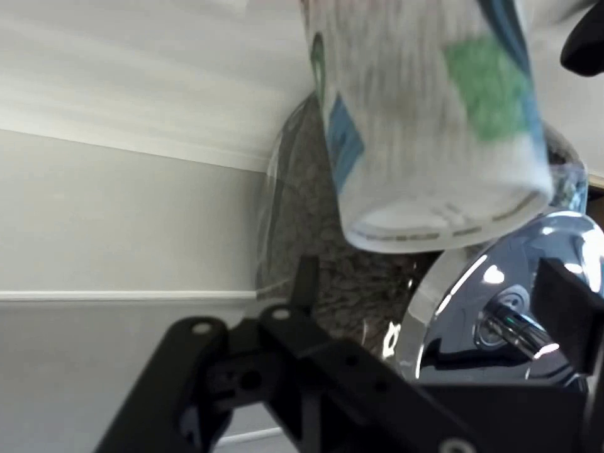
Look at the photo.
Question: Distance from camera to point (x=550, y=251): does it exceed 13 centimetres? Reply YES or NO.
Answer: YES

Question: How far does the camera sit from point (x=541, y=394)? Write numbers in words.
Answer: Nine centimetres

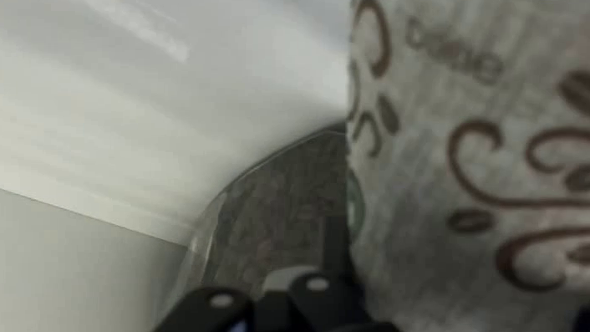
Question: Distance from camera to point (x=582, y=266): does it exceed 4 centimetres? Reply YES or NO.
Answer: YES

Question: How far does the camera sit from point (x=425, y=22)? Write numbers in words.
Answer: Eight centimetres

